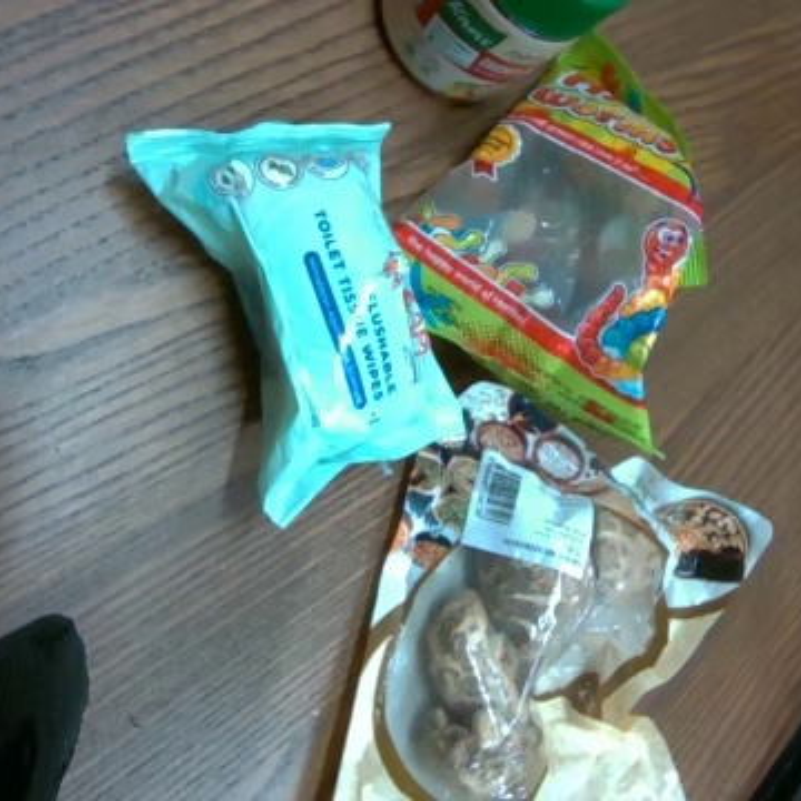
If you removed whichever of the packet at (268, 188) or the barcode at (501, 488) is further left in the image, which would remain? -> the barcode
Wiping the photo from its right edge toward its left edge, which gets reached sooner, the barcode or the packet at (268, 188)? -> the barcode
